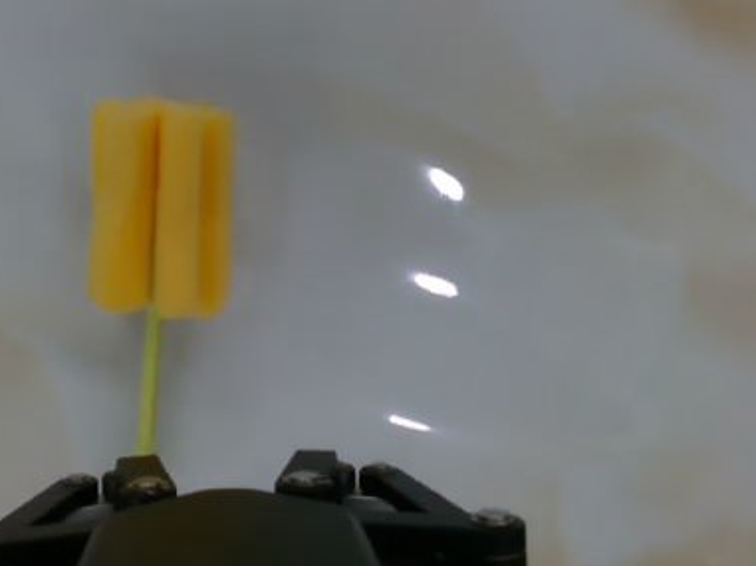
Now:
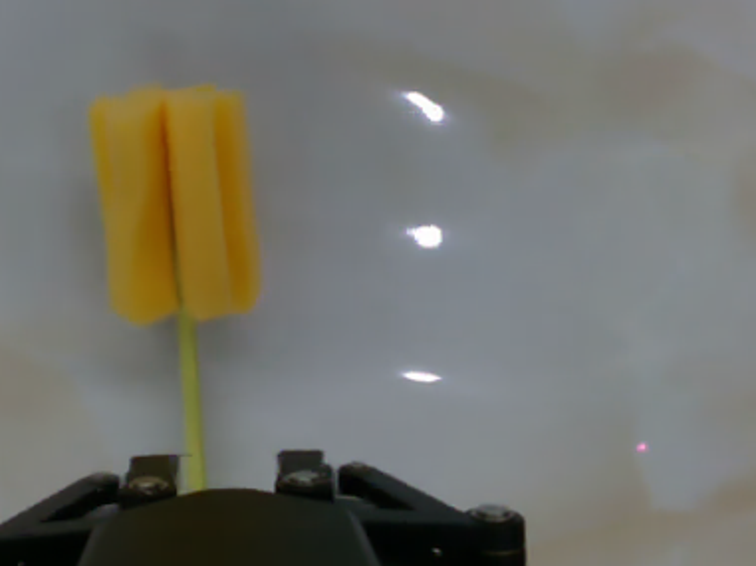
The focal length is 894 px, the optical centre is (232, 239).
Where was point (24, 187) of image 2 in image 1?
[26, 174]
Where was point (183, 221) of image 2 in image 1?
[163, 222]
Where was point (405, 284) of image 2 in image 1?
[370, 319]
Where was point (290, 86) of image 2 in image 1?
[287, 117]
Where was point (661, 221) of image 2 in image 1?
[624, 296]
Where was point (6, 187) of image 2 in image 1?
[10, 171]
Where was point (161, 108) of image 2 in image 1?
[157, 115]
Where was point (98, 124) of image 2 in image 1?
[99, 122]
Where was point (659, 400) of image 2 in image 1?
[601, 469]
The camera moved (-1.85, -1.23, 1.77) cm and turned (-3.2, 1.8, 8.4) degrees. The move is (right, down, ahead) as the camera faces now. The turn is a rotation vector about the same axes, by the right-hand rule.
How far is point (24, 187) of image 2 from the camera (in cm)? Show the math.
In image 1: (26, 174)
Lens distortion: small
Corrected for the turn = (26, 174) rotated by (3.2, -1.8, -8.4) degrees = (-16, 156)
Parallax in x = -16 - 24 = -40 px
Pixels from centre = -16 - 232 = -248 px
Depth = (focal length * move right - pixels from centre * move ahead) / parallax = (894 * (-1.85) - (-248) * 1.77) / (-40) = (-1653.9 - (-438.96)) / (-40) = -1214.94 / (-40) = 30.4 cm
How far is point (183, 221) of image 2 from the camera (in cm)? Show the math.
In image 1: (163, 222)
Lens distortion: small
Corrected for the turn = (163, 222) rotated by (3.2, -1.8, -8.4) degrees = (129, 184)
Parallax in x = 129 - 183 = -54 px
Pixels from centre = 129 - 232 = -103 px
Depth = (focal length * move right - pixels from centre * move ahead) / parallax = (894 * (-1.85) - (-103) * 1.77) / (-54) = (-1653.9 - (-182.31)) / (-54) = -1471.59 / (-54) = 27.3 cm
